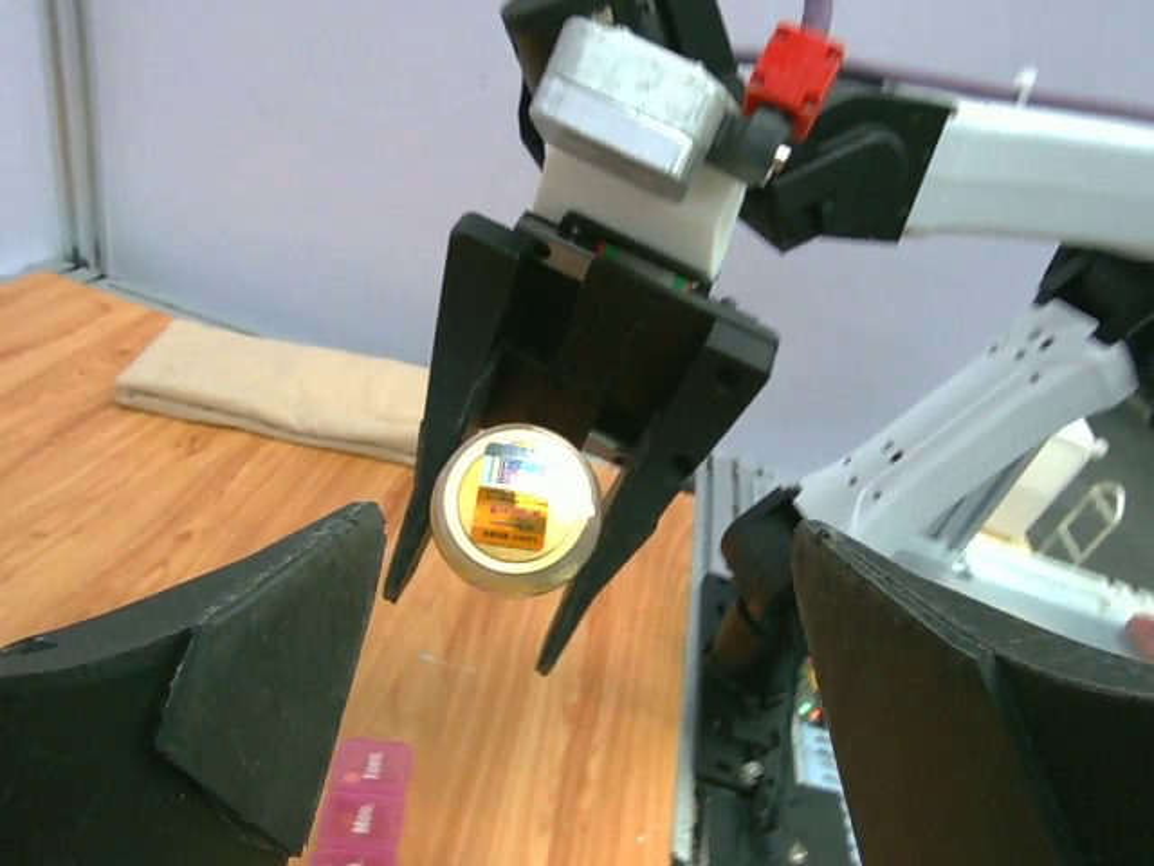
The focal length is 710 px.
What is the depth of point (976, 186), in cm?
29.9
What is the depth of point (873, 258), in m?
0.673
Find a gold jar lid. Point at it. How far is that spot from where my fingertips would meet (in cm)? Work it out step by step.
Where the fingertips would meet: at (584, 527), depth ≈ 14.9 cm
Gold jar lid: at (514, 513), depth ≈ 17.5 cm
Ahead = object depth − fingertip depth = 17.5 − 14.9 = 2.6 cm
Right of the fingertips ≈ -1.7 cm
Down from the fingertips ≈ 0.0 cm
Total distance = √(ahead² + right² + down²) = √(2.6² + (-1.7)² + 0.0²) = 3.1 cm
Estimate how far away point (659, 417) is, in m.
0.220
